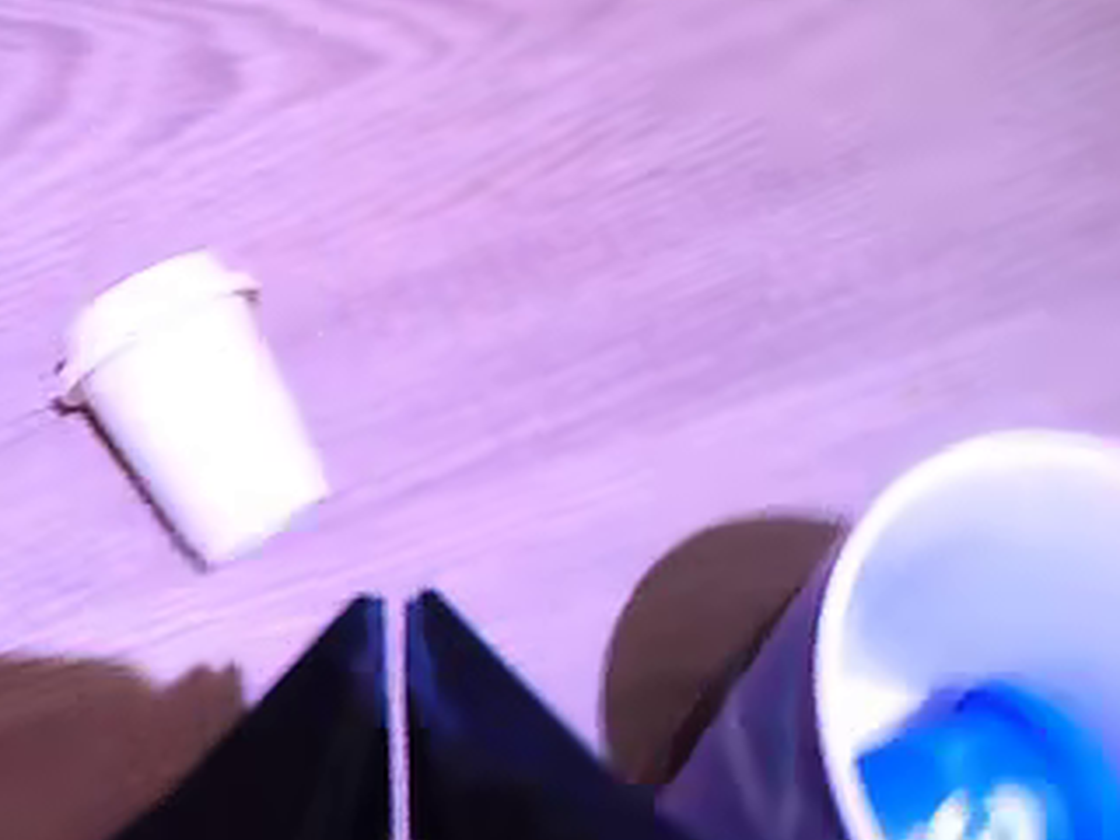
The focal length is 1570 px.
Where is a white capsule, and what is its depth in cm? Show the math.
Pixel: (194, 411)
Endpoints: (108, 287), (297, 517)
Span in the image = √((297 - 108)² + (517 - 287)²) = 298 px
Physical span ≈ 4.8 cm
Distance = focal length × physical span / span in the image = 1570 × 4.8 / 298 = 25.3 cm
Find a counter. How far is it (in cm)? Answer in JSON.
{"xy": [666, 1], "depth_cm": 34.8}
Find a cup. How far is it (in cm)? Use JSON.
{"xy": [1104, 593], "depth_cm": 22.6}
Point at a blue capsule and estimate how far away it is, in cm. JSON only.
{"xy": [992, 813], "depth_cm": 22.6}
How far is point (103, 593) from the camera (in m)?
0.254
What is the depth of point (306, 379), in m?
0.282
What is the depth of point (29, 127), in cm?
29.9
